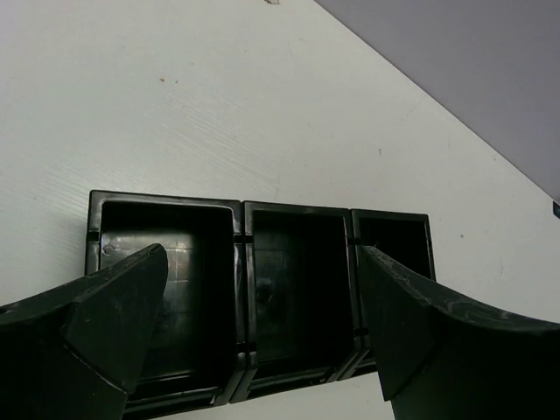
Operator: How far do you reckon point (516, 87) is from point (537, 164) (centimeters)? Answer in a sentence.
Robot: The distance separating point (516, 87) and point (537, 164) is roughly 21.3 centimetres.
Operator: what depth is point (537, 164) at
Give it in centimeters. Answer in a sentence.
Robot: The distance between the camera and point (537, 164) comes out to 66.9 centimetres.
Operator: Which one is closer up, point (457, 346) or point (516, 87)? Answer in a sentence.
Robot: Checking point (457, 346) against point (516, 87), the one with less depth is point (457, 346).
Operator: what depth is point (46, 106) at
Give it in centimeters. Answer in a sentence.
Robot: The depth of point (46, 106) is 31.7 centimetres.
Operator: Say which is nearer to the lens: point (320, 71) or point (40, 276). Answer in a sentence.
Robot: Checking point (320, 71) against point (40, 276), the one with less depth is point (40, 276).
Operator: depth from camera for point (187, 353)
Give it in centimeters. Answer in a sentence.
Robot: The camera sees point (187, 353) at a depth of 32.8 centimetres.
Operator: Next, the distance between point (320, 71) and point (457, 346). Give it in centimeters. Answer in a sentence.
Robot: As the crow flies, point (320, 71) to point (457, 346) is 47.7 centimetres.
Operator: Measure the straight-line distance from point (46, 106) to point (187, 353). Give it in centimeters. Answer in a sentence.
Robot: Taking depth into account, point (46, 106) and point (187, 353) are 26.8 centimetres apart.
